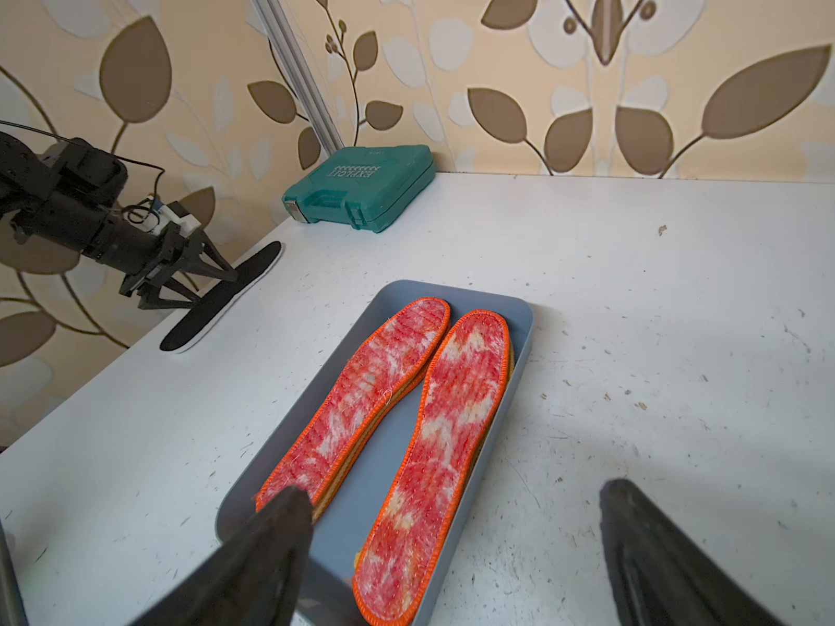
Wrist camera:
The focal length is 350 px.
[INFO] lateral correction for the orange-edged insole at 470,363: right
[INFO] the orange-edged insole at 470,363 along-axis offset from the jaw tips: 20.3 cm
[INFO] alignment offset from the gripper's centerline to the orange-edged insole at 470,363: right by 1.7 cm, down by 9.9 cm
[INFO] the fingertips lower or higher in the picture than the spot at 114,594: higher
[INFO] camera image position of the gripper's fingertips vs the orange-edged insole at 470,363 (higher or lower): lower
